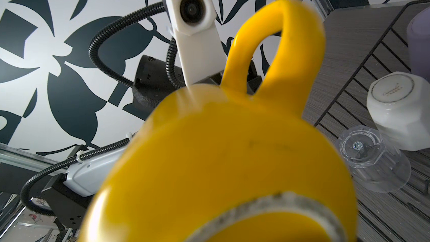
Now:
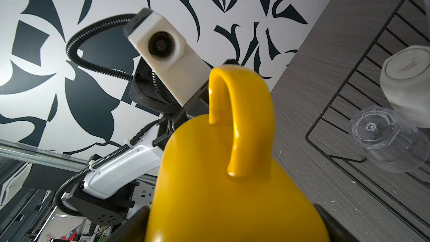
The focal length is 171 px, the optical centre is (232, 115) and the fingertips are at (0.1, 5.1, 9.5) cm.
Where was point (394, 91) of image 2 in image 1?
[379, 112]
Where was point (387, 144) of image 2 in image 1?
[373, 163]
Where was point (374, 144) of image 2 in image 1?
[360, 163]
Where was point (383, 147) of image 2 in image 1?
[369, 166]
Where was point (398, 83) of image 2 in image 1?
[383, 105]
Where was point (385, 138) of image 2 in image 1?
[371, 157]
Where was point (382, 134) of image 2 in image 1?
[368, 154]
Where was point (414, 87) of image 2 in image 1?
[398, 110]
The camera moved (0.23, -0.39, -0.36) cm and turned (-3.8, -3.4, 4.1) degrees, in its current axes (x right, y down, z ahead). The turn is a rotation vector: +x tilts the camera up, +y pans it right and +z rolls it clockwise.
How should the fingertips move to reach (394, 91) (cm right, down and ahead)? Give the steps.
In image 1: (379, 112)
Lens distortion: small
Corrected for the turn = (379, 112) rotated by (3.8, 3.4, -4.1) degrees = (397, 89)
Shift in x = 397 − 394 = 3 px, too small to triangulate
Depth ≈ 23.0 cm
Right of the camera ≈ 21.9 cm
Down from the camera ≈ -3.1 cm
Offset = (right, down, depth) − fingertips = (21.9, -3.1, 23.0) − (0.1, 5.1, 9.5) = (21.8, -8.2, 13.5) cm
Between the fingers? no
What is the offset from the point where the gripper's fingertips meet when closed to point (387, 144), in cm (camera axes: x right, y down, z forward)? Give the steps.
In image 1: (373, 163)
Lens distortion: small
Corrected for the turn = (373, 163) rotated by (3.8, 3.4, -4.1) degrees = (391, 142)
Shift in x = 391 − 387 = 4 px, too small to triangulate
Depth ≈ 23.0 cm
Right of the camera ≈ 21.1 cm
Down from the camera ≈ 3.6 cm
Offset = (right, down, depth) − fingertips = (21.1, 3.6, 23.0) − (0.1, 5.1, 9.5) = (21.0, -1.5, 13.5) cm
Between the fingers? no
